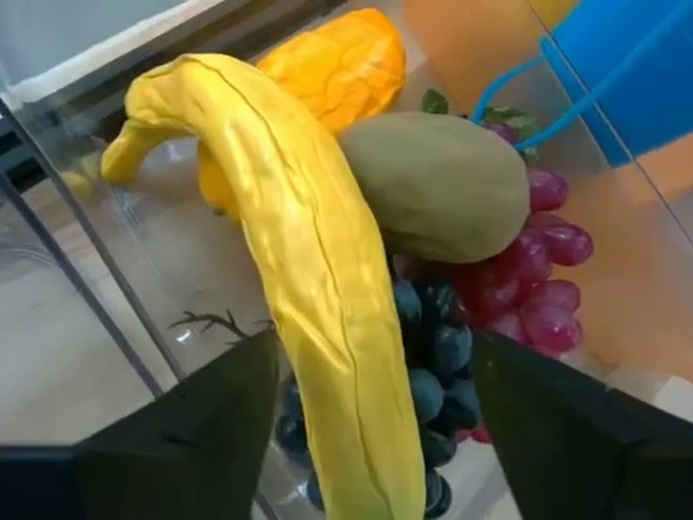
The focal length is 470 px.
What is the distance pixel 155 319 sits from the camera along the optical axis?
0.628 feet

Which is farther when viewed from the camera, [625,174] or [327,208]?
[625,174]

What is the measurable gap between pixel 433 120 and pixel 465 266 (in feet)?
0.183

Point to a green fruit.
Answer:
(432,188)

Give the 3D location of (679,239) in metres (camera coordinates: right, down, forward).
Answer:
(0.132, -0.008, 0.187)

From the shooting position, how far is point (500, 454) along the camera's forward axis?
0.308 ft

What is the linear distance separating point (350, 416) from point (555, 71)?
6.34 inches

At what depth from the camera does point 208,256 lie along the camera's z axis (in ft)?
0.664

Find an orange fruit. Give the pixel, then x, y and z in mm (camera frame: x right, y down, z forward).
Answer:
(319,72), at (-10, -71, 179)

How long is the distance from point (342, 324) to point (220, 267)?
4.20 inches

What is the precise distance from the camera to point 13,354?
17.4 centimetres

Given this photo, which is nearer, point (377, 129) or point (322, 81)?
point (377, 129)

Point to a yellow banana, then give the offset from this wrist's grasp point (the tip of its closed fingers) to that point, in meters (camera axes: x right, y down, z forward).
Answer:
(319,275), offset (-0.014, -0.016, 0.004)

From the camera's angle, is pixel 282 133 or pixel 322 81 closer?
pixel 282 133

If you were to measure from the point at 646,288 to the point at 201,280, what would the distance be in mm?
187

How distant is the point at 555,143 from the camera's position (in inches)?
7.56

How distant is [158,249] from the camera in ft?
0.647

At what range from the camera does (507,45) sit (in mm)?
202

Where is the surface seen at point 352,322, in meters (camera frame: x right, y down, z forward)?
(0.001, 0.015, 0.112)

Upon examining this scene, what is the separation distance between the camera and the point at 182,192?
0.204 meters
